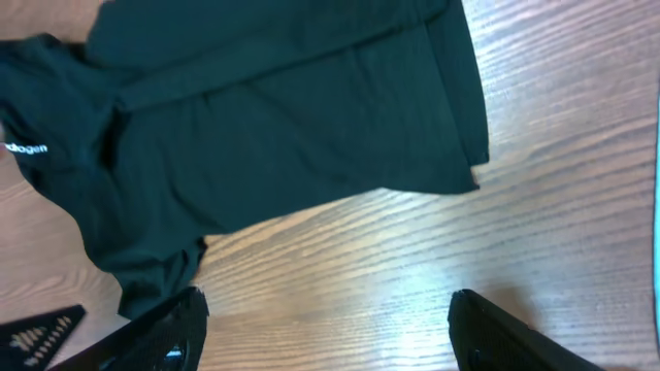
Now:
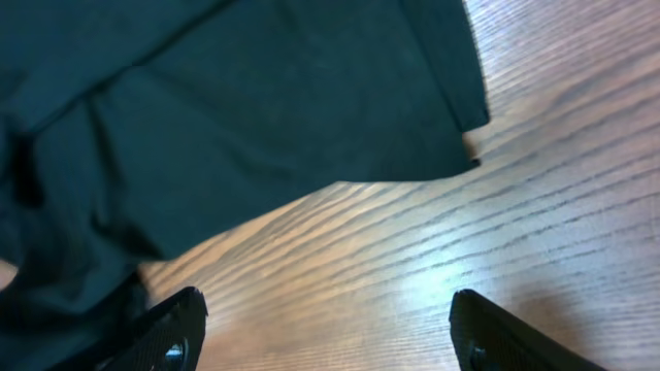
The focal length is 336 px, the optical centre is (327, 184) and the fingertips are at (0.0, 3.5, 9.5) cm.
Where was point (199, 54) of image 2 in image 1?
[293, 84]
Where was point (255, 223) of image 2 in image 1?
[306, 212]
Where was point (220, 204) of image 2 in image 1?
[282, 194]
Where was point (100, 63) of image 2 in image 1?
[215, 77]
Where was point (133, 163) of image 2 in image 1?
[217, 153]
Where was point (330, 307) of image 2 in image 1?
[353, 285]
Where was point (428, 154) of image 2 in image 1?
[446, 176]
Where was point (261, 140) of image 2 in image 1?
[327, 151]
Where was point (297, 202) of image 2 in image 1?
[345, 200]
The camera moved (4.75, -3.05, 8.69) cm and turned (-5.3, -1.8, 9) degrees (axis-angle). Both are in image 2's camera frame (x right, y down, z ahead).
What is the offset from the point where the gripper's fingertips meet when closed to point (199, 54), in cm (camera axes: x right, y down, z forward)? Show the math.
In image 1: (293, 84)
Lens distortion: small
With the camera's turn undone = (293, 84) rotated by (5.3, 1.8, -9) degrees = (285, 56)
Disparity in x = 285 - 199 = 86 px
Pixels from centre = 285 - 327 = -42 px
Depth = (focal length * move right - pixels from centre * move ahead) / disparity = (336 * 4.75 - (-42) * 8.69) / 86 = (1596 - (-364.98)) / 86 = 1960.98 / 86 = 22.8 cm
Right of the camera = (x - centre x) * depth / focal length = (199 - 327) * 22.8 / 336 = -8.7 cm
Down from the camera = (y - centre y) * depth / focal length = (54 - 184) * 22.8 / 336 = -8.8 cm
Offset = (right, down, depth) - fingertips = (-8.7, -8.8, 22.8) - (0.0, 3.5, 9.5) = (-8.7, -12.3, 13.3) cm
Between the fingers? no
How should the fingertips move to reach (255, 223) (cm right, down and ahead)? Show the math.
In image 1: (306, 212)
Lens distortion: small
With the camera's turn undone = (306, 212) rotated by (5.3, 1.8, -9) degrees = (319, 183)
Disparity in x = 319 - 255 = 64 px
Pixels from centre = 319 - 327 = -8 px
Depth = (focal length * move right - pixels from centre * move ahead) / disparity = (336 * 4.75 - (-8) * 8.69) / 64 = (1596 - (-69.52)) / 64 = 1665.52 / 64 = 26.0 cm
Right of the camera = (x - centre x) * depth / focal length = (255 - 327) * 26.0 / 336 = -5.6 cm
Down from the camera = (y - centre y) * depth / focal length = (223 - 184) * 26.0 / 336 = 3.0 cm
Offset = (right, down, depth) - fingertips = (-5.6, 3.0, 26.0) - (0.0, 3.5, 9.5) = (-5.6, -0.5, 16.5) cm
Between the fingers? no
